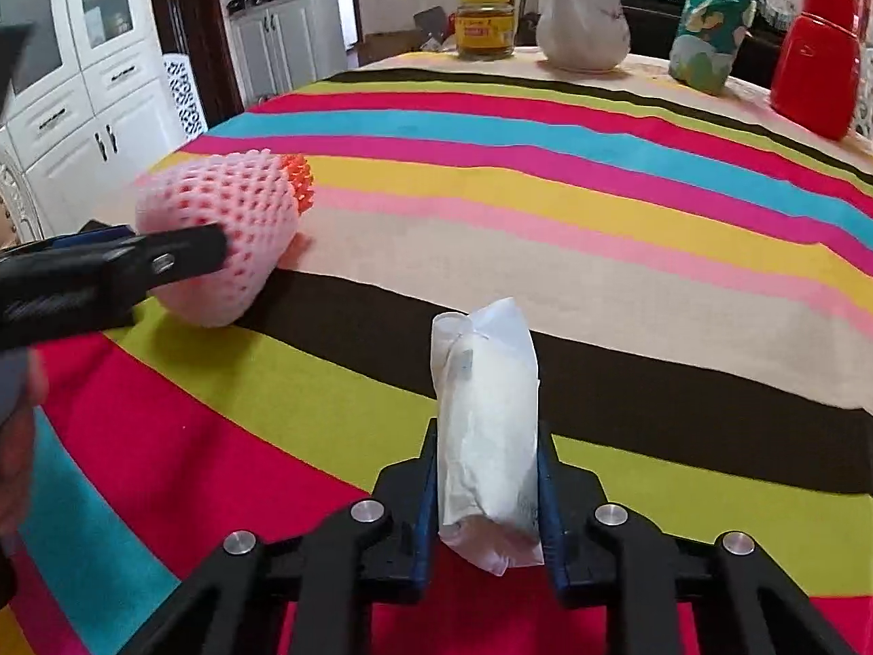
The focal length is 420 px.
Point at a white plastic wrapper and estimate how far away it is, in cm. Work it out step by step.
Position in the image: (484, 371)
Opposite edges: (438, 440), (537, 434)
Size in pixels = √((537 - 438)² + (440 - 434)²) = 99 px
Real size ≈ 2.5 cm
Depth = focal length · real size / size in pixels = 420 · 2.5 / 99 = 10.6 cm
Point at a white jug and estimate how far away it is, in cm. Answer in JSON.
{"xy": [583, 34], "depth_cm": 41.0}
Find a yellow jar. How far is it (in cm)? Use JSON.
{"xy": [484, 15], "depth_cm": 47.2}
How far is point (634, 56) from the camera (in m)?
0.573
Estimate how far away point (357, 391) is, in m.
0.155
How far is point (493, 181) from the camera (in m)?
0.256
